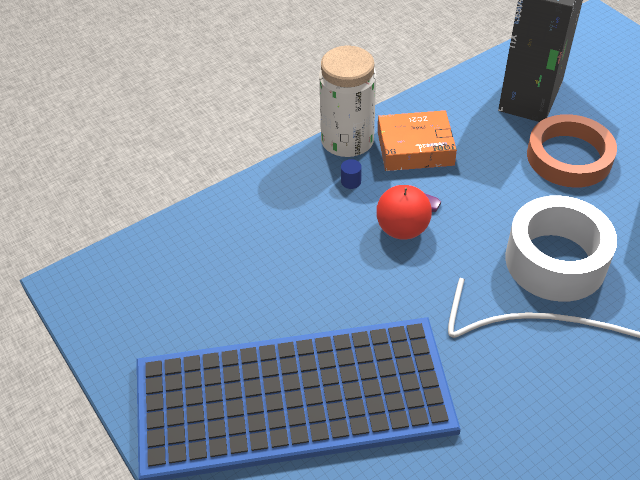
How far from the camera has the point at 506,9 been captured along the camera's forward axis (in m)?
2.552

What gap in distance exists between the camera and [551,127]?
41.27 inches

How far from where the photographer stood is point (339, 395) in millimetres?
818

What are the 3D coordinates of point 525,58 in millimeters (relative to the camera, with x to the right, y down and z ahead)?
(248, -219, 1023)

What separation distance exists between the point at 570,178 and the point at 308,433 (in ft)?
1.464

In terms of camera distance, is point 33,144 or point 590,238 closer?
point 590,238

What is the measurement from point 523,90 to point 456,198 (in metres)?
0.175

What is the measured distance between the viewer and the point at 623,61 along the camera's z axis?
1.158 meters

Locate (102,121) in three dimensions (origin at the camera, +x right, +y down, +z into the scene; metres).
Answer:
(-0.582, -0.317, 2.271)

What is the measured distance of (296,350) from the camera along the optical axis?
85.6 cm

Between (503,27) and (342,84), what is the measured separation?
1679 millimetres

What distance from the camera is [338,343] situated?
2.809ft

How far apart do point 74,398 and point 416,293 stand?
1051mm

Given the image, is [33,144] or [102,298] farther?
[33,144]

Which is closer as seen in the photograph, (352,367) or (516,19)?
(352,367)

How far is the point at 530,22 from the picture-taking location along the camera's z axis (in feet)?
3.230

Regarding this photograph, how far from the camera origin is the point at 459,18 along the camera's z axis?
2528mm
